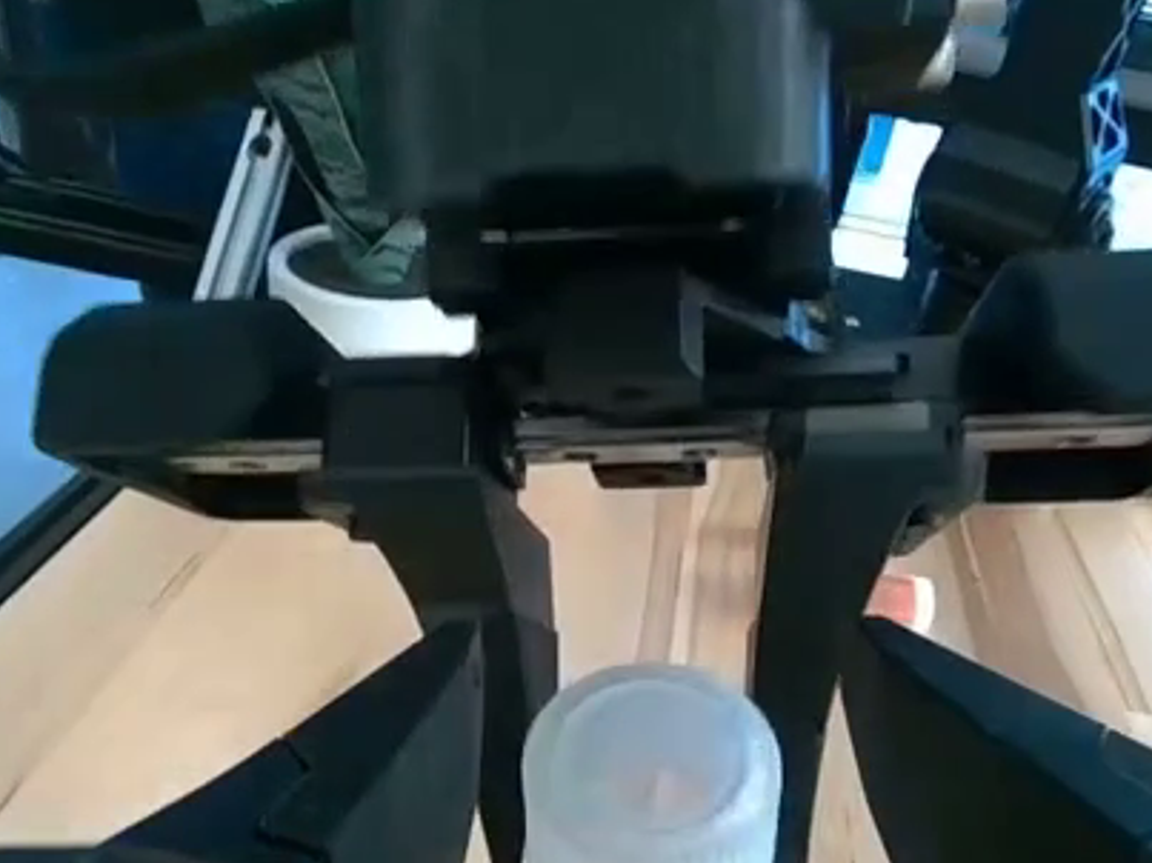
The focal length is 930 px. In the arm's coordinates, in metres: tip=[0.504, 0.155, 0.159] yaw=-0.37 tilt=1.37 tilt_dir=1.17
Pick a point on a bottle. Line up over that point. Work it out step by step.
Bottle: pixel (650, 761)
Where the gripper would land: (648, 773)
Error right in the image ≈ 0.000 m
Error up in the image ≈ 0.002 m
Image right, in the arm's axes = (cos(yaw), sin(yaw)) = (cos(-0.37), sin(-0.37)) = (0.932, -0.362)
Image up, in the arm's axes = (-sin(yaw), cos(yaw)) = (0.362, 0.932)
Move = error right * image right + error up * image up = 0.000 * (0.932, -0.362) + 0.002 * (0.362, 0.932) = (0.001, 0.002) m
Goal = tip + move = (0.504, 0.155) + (0.001, 0.002) = (0.505, 0.157) m
Distance to move = sqrt(0.001^2 + 0.002^2) = 0.002 m
Lined up already (within 0.02 m)? 0.002 < 0.02, so yes
